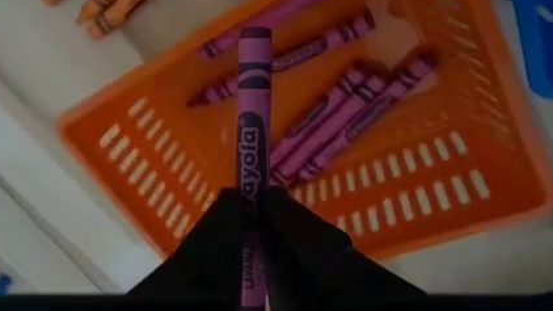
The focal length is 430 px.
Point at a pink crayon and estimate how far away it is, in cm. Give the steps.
Position in the image: (419, 67)
Endpoints: (299, 175), (432, 56)
Apparent size = √((432 − 299)² + (175 − 56)²) = 178 px
True size ≈ 8.0 cm
Distance = focal length × true size ÷ apparent size = 430 × 8.0 ÷ 178 = 19.3 cm
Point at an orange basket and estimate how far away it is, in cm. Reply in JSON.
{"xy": [443, 173], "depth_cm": 17.6}
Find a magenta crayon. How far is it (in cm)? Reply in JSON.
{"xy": [350, 32], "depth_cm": 17.7}
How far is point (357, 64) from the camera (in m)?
0.186
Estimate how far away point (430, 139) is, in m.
0.193
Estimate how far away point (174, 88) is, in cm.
21.3
